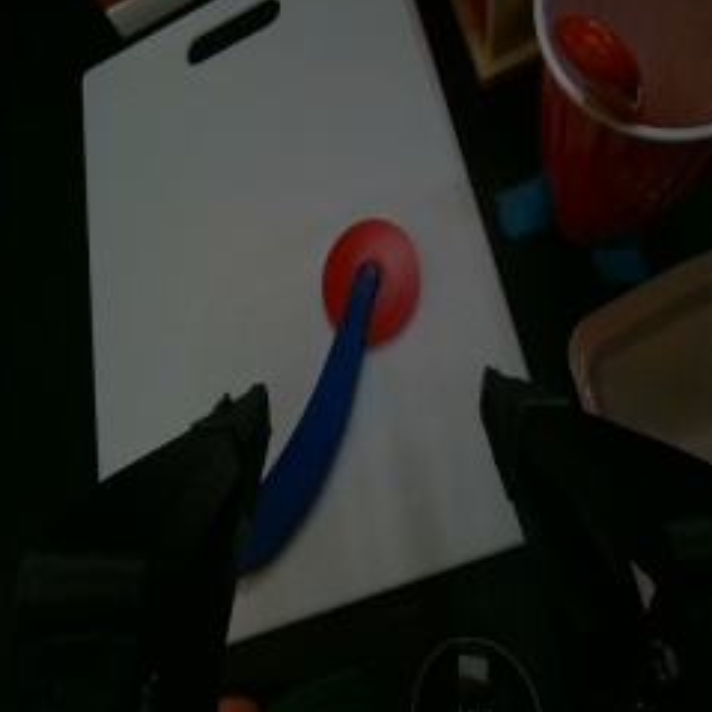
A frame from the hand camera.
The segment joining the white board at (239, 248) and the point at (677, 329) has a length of 25.8 cm.
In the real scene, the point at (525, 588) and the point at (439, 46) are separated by 25.7 cm, point to point.
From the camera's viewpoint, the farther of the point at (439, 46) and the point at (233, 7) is the point at (233, 7).
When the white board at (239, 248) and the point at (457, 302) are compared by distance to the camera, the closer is the point at (457, 302).
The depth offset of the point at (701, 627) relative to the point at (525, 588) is -16.5 cm.
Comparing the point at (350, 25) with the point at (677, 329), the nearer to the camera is the point at (677, 329).
